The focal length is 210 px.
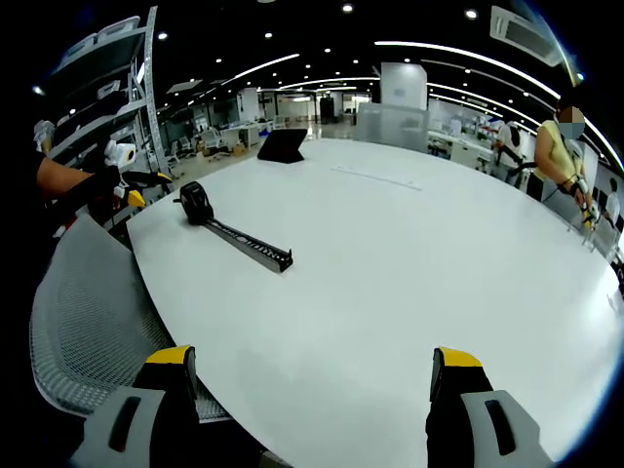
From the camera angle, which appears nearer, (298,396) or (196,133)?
(298,396)

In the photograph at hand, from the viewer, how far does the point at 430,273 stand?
25.4 centimetres

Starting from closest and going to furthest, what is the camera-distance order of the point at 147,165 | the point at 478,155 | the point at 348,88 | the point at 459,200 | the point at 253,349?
the point at 253,349 → the point at 459,200 → the point at 147,165 → the point at 478,155 → the point at 348,88

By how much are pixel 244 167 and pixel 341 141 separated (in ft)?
2.03

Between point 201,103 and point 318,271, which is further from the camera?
point 201,103

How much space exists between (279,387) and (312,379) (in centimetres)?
3.1

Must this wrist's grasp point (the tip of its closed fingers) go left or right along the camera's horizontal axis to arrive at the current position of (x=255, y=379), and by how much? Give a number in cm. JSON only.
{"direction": "left", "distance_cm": 5.8}

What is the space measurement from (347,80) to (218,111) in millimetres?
3903

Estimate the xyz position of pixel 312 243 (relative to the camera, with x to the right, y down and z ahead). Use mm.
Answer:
(-3, -8, 317)

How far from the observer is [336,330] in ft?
0.66

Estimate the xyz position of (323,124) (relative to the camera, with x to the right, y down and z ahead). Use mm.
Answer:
(247, -3443, 4996)

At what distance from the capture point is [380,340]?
0.19 meters

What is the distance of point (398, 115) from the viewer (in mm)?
986

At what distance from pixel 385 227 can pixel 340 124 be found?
229.12 inches

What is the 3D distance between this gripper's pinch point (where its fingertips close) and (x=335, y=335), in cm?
7.7

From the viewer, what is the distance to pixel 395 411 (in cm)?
12.7

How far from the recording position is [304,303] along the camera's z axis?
23.0 centimetres

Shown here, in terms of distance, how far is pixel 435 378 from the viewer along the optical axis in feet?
0.26

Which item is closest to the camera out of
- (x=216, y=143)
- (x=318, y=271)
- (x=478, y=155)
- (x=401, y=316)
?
(x=401, y=316)

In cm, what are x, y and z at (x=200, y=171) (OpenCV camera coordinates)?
(-219.1, -148.6, 334.5)

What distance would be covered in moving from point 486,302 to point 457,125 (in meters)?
4.73

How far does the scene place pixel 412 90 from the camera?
3.72m

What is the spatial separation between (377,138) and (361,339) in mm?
1248

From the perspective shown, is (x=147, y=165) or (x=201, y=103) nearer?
(x=147, y=165)

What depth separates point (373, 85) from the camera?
14.371ft

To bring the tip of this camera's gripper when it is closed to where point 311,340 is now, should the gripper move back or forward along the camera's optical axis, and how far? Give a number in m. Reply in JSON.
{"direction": "forward", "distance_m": 0.067}

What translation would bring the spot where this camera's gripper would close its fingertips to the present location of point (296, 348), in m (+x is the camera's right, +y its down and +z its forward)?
(-0.021, 0.037, 0.060)
